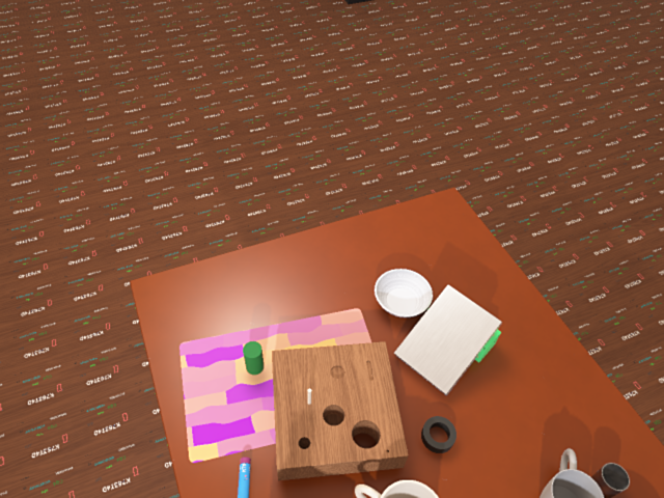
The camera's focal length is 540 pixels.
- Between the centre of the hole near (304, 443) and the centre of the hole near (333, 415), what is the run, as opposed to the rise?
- 60 mm.
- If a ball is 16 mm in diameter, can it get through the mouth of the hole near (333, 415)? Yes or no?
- Yes.
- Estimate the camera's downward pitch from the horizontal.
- 50 degrees.
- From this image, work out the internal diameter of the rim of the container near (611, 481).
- 36 mm.
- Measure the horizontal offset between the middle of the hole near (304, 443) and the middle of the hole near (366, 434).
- 91 mm.
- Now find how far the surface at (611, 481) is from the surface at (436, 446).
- 265 mm.
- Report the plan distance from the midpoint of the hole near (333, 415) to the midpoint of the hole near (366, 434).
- 55 mm.
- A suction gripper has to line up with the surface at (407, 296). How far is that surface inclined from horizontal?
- 2 degrees.
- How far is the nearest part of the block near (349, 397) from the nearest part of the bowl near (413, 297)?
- 70 mm.
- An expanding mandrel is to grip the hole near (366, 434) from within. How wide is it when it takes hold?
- 42 mm.
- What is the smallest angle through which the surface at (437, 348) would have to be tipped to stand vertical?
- 66 degrees.
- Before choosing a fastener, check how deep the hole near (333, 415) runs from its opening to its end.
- 36 mm.
